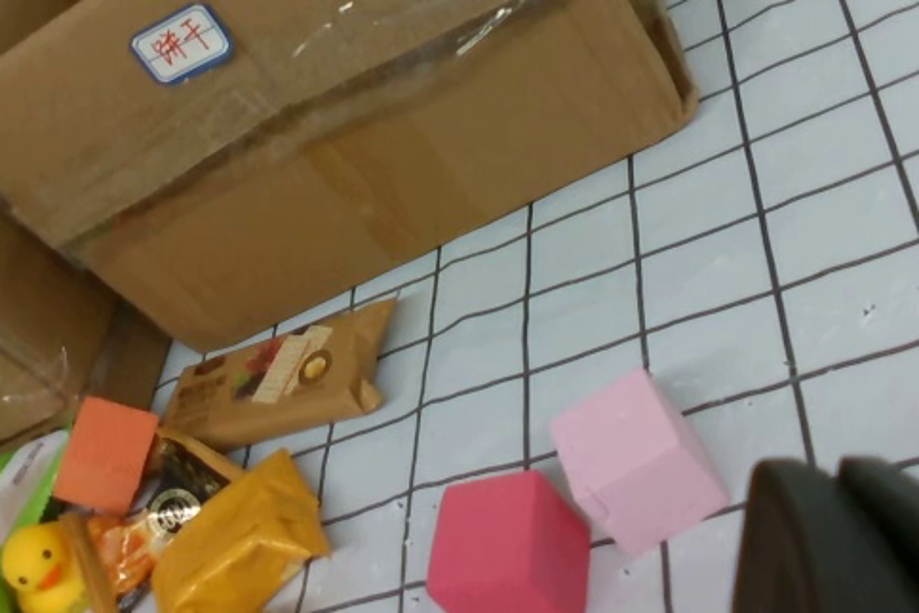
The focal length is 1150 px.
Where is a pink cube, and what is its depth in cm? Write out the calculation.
Pixel: (634, 455)
Edges: (592, 395), (674, 534)
Size in pixels = √((674 - 592)² + (534 - 395)²) = 161 px
Actual size ≈ 4.8 cm
Distance from the camera = focal length · actual size / size in pixels = 1150 · 4.8 / 161 = 34.3 cm
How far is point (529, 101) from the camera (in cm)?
46.8
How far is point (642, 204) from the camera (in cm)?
46.7
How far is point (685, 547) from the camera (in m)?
0.352
